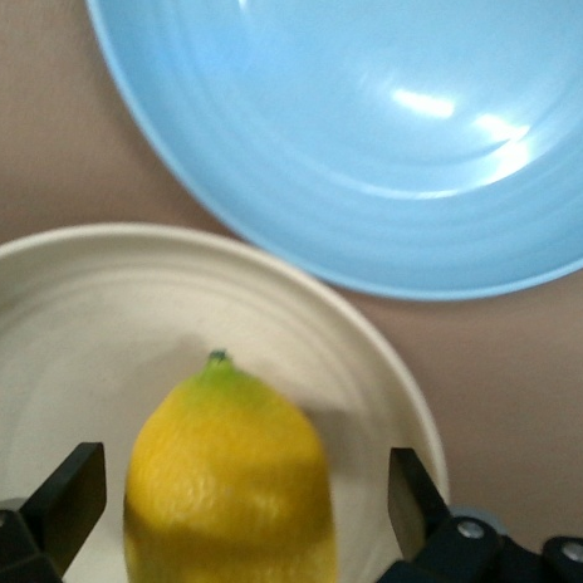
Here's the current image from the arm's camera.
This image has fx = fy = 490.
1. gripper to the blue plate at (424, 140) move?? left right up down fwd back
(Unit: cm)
5.7 centimetres to the right, 11.0 centimetres up, 0.1 centimetres forward
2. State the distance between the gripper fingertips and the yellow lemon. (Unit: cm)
4.0 centimetres
